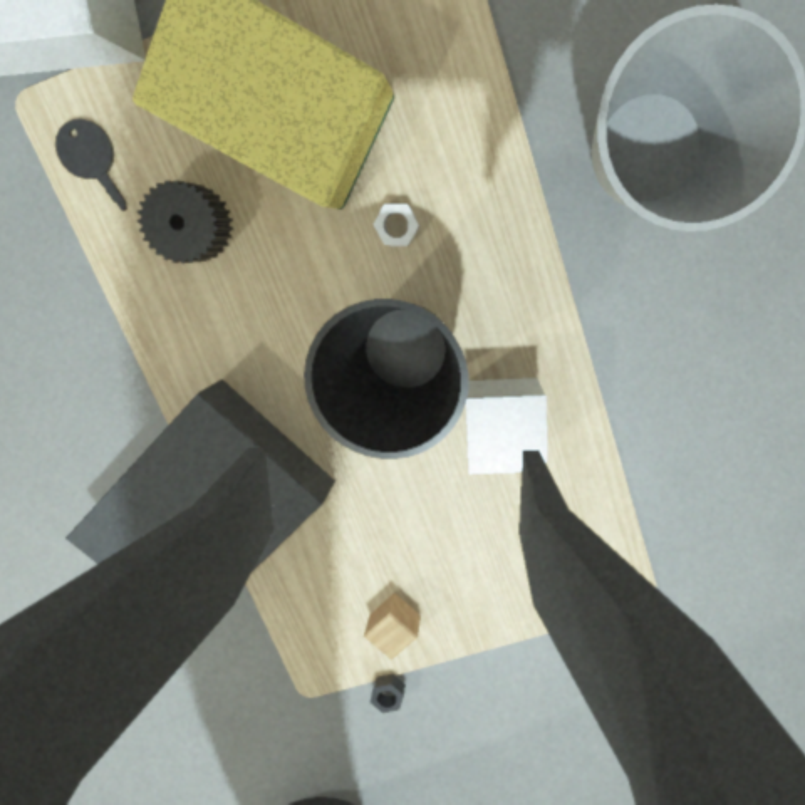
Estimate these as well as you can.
(1) Verify: TCP axis passes within 2 centimeters of the block at (505, 423). Yes or no?
Solution: No
(2) lateral offset of the cup at (386, 378) from the gripper fingers? Roughly is fine.
Solution: Left 2 centimeters
(3) Compute the distance along the gripper's forward axis from the finger tips to the box at (195, 467). Roughly is fine.
Solution: 15 centimeters
(4) Is the cup at (701, 118) still farther away than 30 centimeters along the line the tool tip is pointing? Yes or no?
Solution: No
(5) Need to know: does aligning with the cube at (393, 626) require a leftward move of the jaws? Yes or no?
Solution: Yes
(6) How far off is the nut at (386, 215) from whoever took this picture? Roughly is fine.
Solution: 30 centimeters
(7) fingertips to the point at (433, 737) under 22 centimeters? Yes or no?
Solution: No
(8) Which direction, left or right, aligns the end effector with the box at (195, 467)?
Solution: Left
